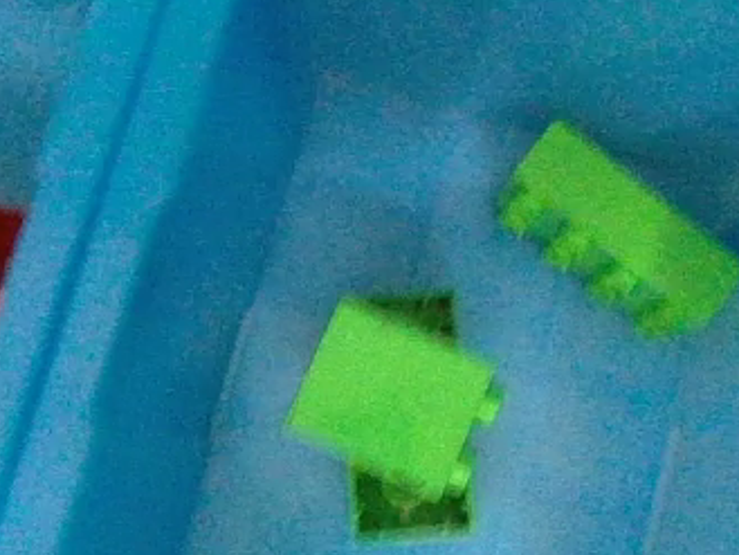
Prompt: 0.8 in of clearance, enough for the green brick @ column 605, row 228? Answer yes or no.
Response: no

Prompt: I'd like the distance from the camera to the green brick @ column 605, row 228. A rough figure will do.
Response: 9 in

